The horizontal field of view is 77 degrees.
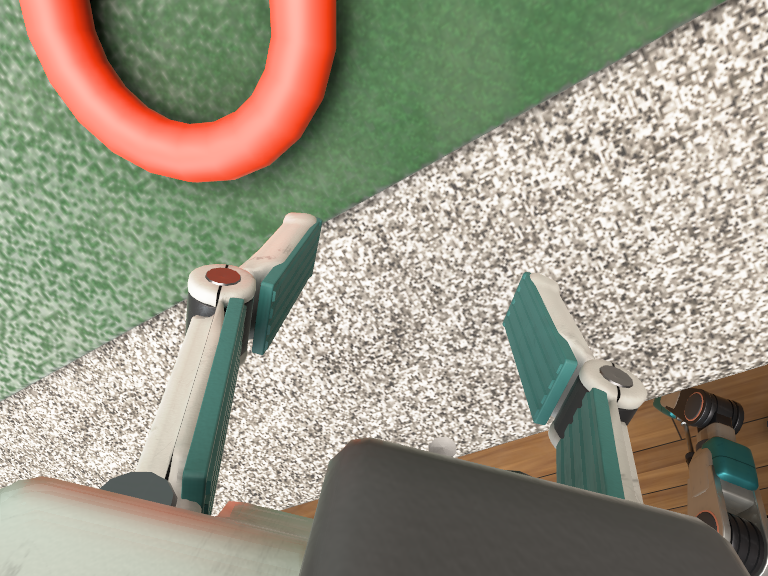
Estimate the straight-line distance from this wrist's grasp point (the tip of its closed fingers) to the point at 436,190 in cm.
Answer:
7.5

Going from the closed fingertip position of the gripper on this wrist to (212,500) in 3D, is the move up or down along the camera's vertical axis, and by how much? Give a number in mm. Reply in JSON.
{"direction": "down", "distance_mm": 38}

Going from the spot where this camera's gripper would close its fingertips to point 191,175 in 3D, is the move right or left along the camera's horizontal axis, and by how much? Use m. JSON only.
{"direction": "left", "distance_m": 0.096}

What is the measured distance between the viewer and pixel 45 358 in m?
0.310

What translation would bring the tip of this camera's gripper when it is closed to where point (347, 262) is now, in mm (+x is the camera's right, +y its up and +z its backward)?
(-30, 15, -80)

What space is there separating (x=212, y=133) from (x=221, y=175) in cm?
1.8

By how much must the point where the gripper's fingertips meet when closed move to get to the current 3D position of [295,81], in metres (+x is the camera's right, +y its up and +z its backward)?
(-0.045, 0.081, -0.014)

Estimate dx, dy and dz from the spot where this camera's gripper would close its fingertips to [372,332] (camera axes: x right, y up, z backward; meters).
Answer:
(-0.017, -0.023, -0.095)

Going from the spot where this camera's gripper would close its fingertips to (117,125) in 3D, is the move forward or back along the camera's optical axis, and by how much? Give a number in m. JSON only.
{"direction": "forward", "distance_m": 0.035}

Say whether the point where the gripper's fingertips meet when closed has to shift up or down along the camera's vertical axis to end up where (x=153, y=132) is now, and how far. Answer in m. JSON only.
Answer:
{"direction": "up", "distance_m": 0.069}

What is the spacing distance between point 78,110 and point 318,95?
10.6 cm

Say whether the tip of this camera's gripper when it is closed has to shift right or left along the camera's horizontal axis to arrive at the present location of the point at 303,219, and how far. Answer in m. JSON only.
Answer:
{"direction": "left", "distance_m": 0.040}

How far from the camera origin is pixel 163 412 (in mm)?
91

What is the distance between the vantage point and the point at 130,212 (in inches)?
9.97

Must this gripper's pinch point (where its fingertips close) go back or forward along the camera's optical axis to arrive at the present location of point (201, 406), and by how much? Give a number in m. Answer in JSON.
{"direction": "back", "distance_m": 0.086}

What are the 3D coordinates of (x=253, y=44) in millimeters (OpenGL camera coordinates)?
(-56, 105, -207)

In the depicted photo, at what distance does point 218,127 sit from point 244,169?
0.77 inches

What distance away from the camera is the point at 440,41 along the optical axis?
0.194 metres

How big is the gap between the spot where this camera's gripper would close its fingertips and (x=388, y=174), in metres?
0.072

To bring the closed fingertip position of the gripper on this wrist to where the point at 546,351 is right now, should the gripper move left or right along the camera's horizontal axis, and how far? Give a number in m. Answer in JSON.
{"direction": "right", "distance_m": 0.038}
